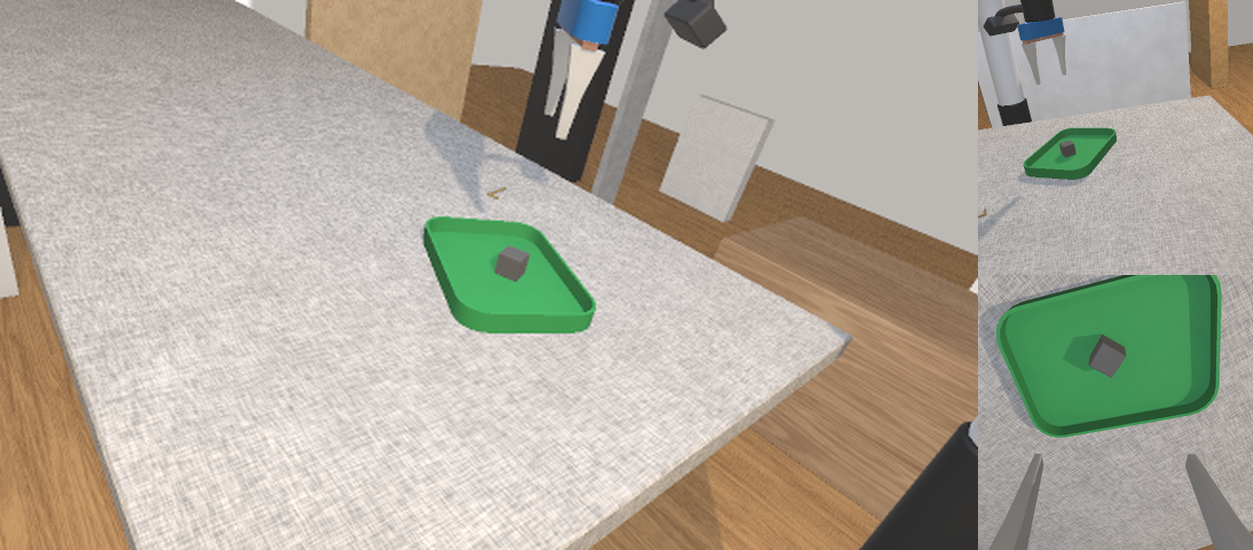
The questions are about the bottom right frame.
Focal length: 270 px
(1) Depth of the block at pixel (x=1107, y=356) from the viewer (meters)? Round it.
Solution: 0.23 m
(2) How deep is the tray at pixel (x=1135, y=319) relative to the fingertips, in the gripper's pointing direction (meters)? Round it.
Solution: 0.15 m
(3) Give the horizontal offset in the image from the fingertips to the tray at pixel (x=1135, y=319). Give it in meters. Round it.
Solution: 0.03 m right
